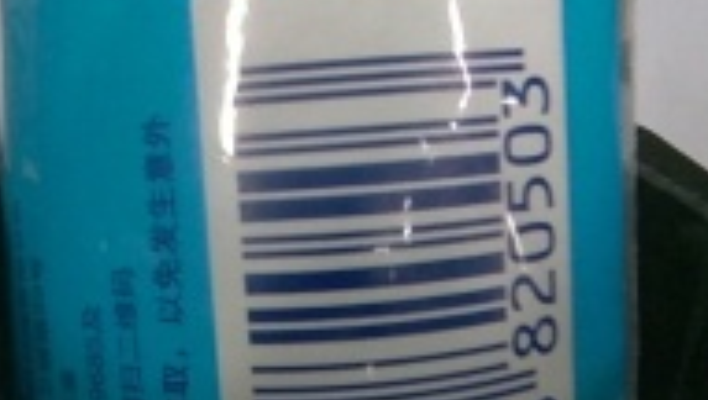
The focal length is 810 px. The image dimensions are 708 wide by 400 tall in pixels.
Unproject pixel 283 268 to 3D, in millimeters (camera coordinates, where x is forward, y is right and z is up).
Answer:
(61, -5, -5)

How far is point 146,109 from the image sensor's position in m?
0.06

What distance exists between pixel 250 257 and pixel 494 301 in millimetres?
19

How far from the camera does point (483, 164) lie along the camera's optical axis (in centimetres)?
6.3

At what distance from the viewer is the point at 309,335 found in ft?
0.20

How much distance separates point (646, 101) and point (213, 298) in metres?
0.30

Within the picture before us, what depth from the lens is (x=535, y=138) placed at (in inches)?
2.58

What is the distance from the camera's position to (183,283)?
0.06 meters

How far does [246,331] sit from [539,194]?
2.5 cm

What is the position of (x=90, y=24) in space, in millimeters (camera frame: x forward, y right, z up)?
(60, -20, 14)

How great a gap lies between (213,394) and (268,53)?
27 millimetres

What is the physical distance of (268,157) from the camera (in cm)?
6.0

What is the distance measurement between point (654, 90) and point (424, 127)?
11.61 inches

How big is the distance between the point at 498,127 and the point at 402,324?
1.7cm

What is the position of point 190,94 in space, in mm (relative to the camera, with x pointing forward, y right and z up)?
(60, -12, 8)

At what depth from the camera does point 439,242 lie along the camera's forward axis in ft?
0.20

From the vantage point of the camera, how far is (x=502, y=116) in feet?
0.21

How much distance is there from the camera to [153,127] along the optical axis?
60 mm
